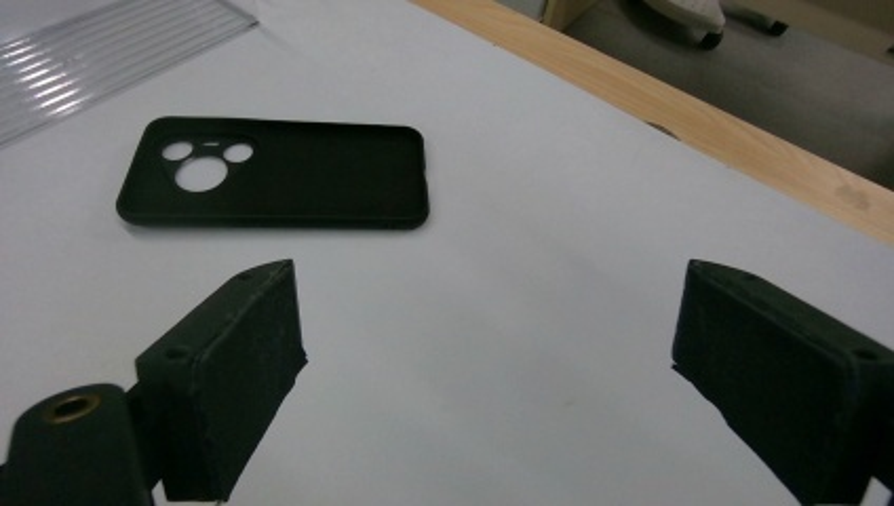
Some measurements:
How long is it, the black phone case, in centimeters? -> about 17.0 centimeters
